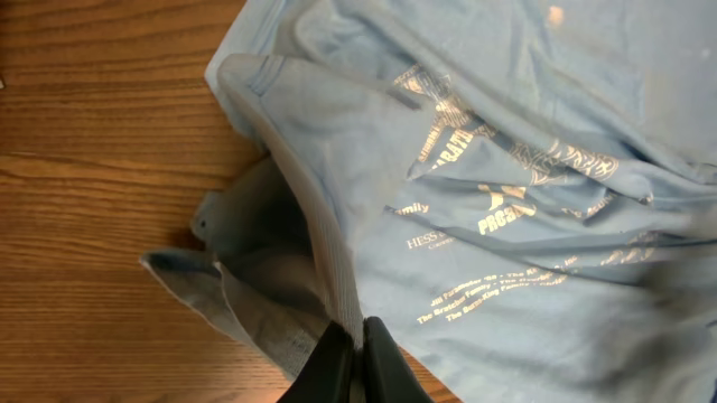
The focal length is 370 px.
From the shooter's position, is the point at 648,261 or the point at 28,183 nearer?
the point at 28,183

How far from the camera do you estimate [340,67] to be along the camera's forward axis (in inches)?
9.39

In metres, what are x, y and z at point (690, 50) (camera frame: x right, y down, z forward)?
(0.266, -0.122, 0.290)

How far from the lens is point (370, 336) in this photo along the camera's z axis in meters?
0.08

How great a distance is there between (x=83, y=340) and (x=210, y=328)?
0.08 meters

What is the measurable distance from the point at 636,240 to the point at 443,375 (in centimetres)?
19.5

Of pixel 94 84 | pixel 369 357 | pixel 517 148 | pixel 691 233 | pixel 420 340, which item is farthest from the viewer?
pixel 691 233

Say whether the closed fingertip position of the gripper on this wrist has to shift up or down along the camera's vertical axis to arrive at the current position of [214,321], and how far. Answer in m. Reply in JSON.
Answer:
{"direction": "down", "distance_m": 0.048}

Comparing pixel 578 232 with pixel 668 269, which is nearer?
pixel 578 232

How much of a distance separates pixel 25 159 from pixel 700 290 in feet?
1.67

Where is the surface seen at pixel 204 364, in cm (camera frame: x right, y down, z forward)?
(-11.1, 11.6, 25.8)

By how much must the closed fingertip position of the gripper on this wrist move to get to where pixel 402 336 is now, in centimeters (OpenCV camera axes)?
(3.4, 6.9, 18.2)

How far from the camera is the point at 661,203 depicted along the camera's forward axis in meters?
0.30

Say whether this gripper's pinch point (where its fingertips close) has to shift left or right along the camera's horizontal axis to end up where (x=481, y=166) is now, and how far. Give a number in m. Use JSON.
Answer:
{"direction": "right", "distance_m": 0.084}

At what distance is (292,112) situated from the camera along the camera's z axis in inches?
9.06

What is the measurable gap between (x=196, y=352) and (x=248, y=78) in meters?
0.19

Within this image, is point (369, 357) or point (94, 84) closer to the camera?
point (369, 357)

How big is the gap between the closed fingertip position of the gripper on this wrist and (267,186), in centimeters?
16.0

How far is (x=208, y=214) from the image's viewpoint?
0.24 meters

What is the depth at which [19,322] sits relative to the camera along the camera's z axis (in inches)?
9.15

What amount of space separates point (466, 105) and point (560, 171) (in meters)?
0.09

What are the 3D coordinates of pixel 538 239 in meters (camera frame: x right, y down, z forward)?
(0.140, 0.029, 0.285)

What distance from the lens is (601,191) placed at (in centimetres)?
27.6

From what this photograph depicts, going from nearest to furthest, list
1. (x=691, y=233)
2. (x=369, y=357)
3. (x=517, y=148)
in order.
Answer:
(x=369, y=357)
(x=517, y=148)
(x=691, y=233)

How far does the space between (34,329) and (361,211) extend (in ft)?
0.74

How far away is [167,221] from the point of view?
240mm

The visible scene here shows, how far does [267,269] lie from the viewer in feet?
0.78
